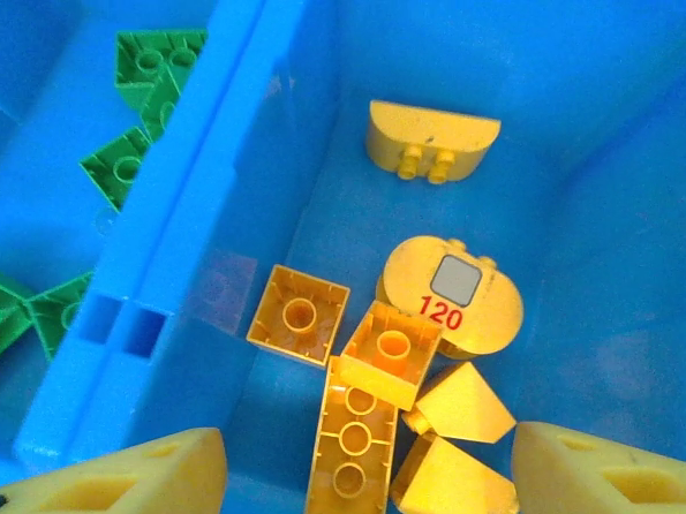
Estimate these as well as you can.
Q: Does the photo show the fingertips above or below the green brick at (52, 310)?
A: below
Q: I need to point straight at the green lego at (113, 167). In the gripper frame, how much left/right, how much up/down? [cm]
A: left: 11.8cm, up: 2.9cm
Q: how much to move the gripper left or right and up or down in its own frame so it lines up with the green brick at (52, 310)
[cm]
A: left: 13.3cm, down: 2.1cm
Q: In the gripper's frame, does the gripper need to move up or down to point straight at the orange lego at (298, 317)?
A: down
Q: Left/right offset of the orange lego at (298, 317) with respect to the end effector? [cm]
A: left: 2.8cm
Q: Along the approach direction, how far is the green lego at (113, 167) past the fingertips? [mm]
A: 142mm
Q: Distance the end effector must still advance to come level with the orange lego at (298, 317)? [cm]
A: 9.2cm
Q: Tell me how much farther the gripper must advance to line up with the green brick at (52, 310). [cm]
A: 9.5cm
